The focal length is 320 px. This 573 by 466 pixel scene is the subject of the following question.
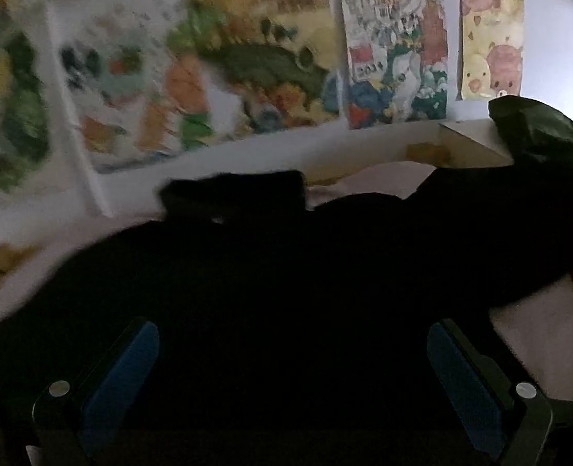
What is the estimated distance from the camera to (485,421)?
0.062 metres

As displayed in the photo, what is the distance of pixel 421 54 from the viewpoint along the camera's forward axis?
22.52 inches

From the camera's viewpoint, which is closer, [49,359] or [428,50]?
[49,359]

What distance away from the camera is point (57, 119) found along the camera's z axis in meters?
0.467

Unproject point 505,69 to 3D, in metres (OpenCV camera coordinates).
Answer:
(0.592, -0.438, 0.624)

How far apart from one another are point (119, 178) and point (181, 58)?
26.8 centimetres

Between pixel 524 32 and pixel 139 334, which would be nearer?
pixel 139 334

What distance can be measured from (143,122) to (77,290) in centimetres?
33.2

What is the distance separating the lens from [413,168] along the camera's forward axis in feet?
1.746

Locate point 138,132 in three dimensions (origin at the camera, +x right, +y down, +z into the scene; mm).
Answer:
(-278, -188, 531)

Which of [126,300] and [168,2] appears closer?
[126,300]

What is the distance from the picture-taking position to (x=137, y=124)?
522 mm

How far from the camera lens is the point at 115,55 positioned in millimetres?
440

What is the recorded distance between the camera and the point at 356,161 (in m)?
0.688

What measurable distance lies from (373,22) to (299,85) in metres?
0.207

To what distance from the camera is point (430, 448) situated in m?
0.203

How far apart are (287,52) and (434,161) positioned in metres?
0.387

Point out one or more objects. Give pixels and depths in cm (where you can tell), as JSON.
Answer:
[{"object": "pink sheet", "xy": [564, 355]}, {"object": "large black garment", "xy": [289, 272], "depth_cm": 40.3}]
